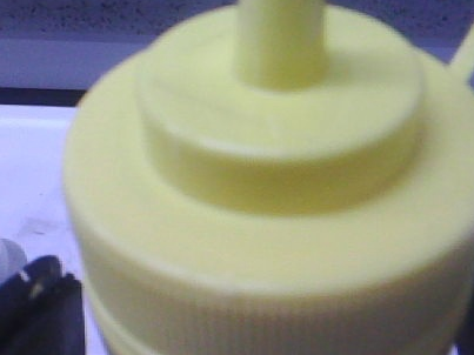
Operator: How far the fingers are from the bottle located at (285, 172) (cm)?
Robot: 6.3
